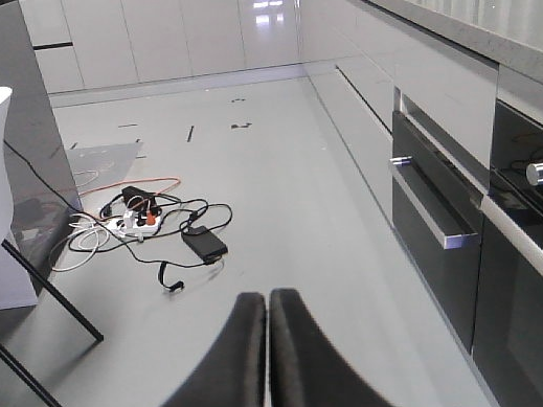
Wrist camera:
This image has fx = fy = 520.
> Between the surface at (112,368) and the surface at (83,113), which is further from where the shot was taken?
the surface at (83,113)
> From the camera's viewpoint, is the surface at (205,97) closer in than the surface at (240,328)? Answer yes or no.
no
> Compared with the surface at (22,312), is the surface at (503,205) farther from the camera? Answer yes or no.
no
